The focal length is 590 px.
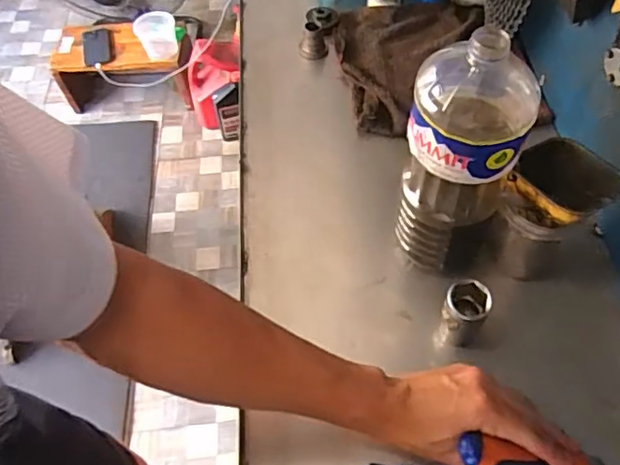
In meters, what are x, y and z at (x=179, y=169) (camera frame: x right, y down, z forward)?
(-0.420, -0.209, 1.916)

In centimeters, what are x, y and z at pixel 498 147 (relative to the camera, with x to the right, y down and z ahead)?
(15.2, -6.9, 45.8)

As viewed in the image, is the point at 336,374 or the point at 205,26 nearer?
the point at 336,374

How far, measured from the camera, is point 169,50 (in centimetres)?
185.2

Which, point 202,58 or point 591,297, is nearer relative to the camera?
point 591,297

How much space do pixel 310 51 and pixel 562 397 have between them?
0.571 m

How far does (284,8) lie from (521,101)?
54.9cm

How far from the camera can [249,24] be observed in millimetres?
927

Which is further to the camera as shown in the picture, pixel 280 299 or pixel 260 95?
pixel 260 95

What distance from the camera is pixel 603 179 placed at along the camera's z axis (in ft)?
1.848

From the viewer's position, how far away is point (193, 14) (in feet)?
7.677

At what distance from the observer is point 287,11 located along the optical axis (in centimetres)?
92.2

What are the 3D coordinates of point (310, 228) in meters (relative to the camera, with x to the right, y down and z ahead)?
(0.001, -0.007, 0.710)

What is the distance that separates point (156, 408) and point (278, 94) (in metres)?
0.936

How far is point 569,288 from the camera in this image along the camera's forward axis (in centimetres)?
64.5

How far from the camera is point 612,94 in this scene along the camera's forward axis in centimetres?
58.6

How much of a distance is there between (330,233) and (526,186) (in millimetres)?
248

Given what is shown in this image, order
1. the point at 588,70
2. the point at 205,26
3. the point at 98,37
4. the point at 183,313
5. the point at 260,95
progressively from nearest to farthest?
the point at 183,313
the point at 588,70
the point at 260,95
the point at 98,37
the point at 205,26

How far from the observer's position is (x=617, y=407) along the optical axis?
580mm

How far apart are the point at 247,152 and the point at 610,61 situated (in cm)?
44.0

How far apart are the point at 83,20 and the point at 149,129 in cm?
52.9

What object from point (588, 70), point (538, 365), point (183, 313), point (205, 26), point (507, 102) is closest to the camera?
point (183, 313)

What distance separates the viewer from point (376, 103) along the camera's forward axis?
78.6 cm
